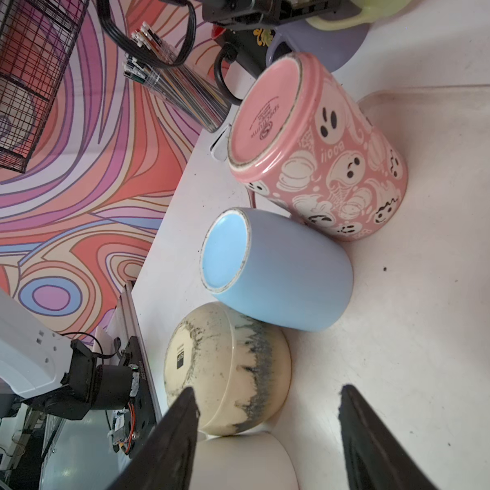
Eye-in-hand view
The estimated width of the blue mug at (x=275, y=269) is 7.1 cm.
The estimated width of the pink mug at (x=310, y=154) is 7.8 cm.
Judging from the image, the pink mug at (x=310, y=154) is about 13.7 cm long.
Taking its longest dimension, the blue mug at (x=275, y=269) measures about 12.2 cm.
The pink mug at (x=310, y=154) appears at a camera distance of 15.8 cm.
